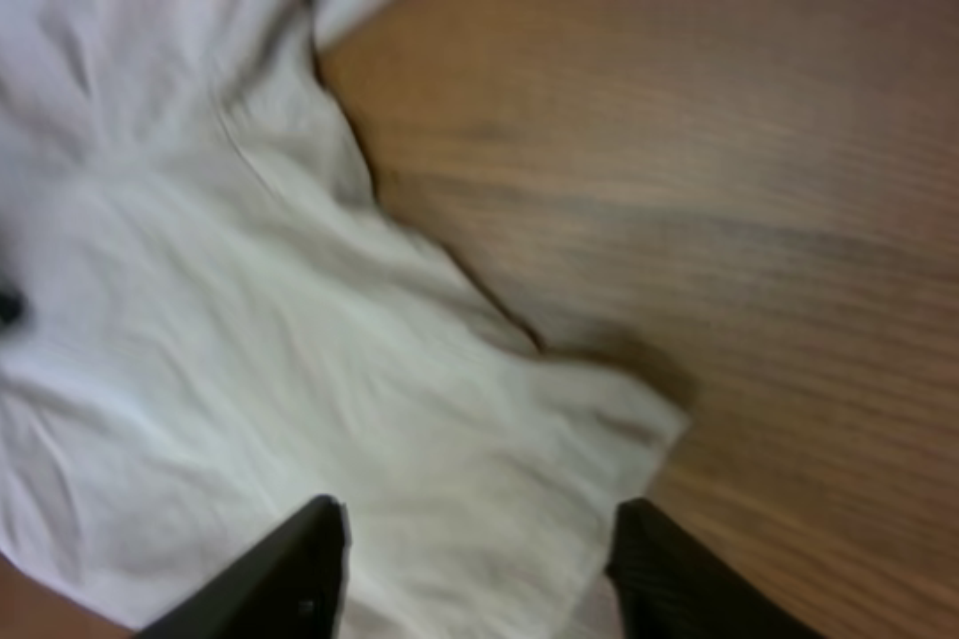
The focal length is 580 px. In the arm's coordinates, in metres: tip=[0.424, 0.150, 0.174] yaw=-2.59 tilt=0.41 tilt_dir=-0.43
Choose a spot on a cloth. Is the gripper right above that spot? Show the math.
Cloth: pixel (260, 357)
Spot straight below the gripper: (571, 358)
Offset right in the picture ~ -0.169 m
Offset up in the picture ~ -0.008 m
Picture right, in the arm's axes = (cos(yaw), sin(yaw)) = (cos(-2.59), sin(-2.59)) = (-0.852, -0.524)
Picture up, in the arm's axes = (-sin(yaw), cos(yaw)) = (0.524, -0.852)
Move = offset right * picture right + offset up * picture up = -0.169 * (-0.852, -0.524) + (-0.008) * (0.524, -0.852) = (0.140, 0.095) m
New position = tip + move = (0.424, 0.150) + (0.140, 0.095) = (0.564, 0.245) m
Distance to move = sqrt(0.140**2 + 0.095**2) = 0.169 m
Lined up (within 0.02 m)? 0.169 >= 0.02, so no
